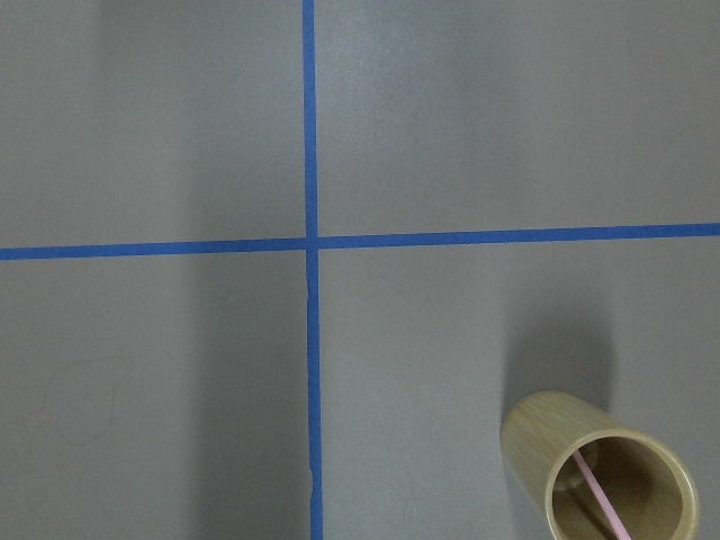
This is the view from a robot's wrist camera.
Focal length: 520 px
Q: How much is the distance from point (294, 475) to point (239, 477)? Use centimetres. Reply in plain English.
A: 4.5 cm or so.
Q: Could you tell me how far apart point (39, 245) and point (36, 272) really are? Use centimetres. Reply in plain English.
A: It's about 2.3 cm.
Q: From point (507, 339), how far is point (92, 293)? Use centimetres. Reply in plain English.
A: 34.4 cm
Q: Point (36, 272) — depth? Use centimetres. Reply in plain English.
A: 44.0 cm, roughly.
